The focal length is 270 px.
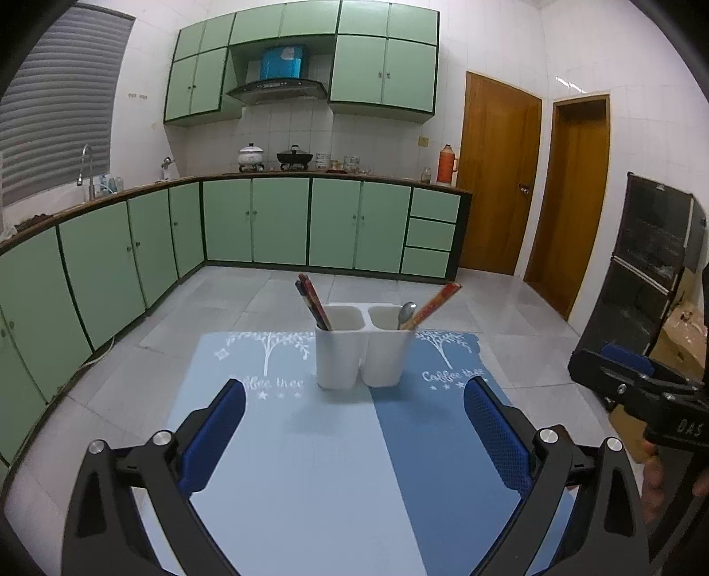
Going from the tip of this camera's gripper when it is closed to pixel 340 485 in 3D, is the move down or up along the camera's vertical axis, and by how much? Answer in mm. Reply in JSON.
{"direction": "down", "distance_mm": 191}

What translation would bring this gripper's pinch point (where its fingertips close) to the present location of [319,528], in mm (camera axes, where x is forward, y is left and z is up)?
(92, 39, -218)

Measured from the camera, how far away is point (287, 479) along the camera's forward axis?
0.277 meters

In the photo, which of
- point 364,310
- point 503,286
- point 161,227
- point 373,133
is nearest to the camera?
point 364,310

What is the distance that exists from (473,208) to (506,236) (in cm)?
50.3

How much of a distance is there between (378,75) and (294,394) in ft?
6.958

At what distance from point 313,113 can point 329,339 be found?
2.407m

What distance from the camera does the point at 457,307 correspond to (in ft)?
6.061

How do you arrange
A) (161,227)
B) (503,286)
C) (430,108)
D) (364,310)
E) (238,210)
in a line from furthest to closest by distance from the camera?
(503,286) → (238,210) → (430,108) → (161,227) → (364,310)

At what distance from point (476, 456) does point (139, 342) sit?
159.9cm

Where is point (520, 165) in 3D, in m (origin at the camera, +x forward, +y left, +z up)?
(2.107, -1.673, 1.362)

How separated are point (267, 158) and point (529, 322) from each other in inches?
103.97

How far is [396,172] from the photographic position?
88.15 inches

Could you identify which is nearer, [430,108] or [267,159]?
[430,108]

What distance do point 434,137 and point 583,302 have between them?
1.921 meters

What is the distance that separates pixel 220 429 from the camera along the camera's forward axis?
8.7 centimetres

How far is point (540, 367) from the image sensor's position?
50.42 inches

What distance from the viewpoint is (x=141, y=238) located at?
122.3cm

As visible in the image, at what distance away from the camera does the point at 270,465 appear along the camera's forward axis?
0.290 metres

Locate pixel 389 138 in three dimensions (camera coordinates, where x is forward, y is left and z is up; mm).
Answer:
(2095, -313, 1455)

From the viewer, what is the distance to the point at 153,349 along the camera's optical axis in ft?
3.680

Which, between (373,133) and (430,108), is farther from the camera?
(373,133)

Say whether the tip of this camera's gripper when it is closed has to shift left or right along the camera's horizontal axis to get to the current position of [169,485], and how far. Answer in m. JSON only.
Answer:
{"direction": "left", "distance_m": 0.050}

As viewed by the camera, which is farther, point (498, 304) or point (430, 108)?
point (498, 304)

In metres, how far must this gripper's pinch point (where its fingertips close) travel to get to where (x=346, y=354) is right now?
0.262

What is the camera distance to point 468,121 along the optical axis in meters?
1.957
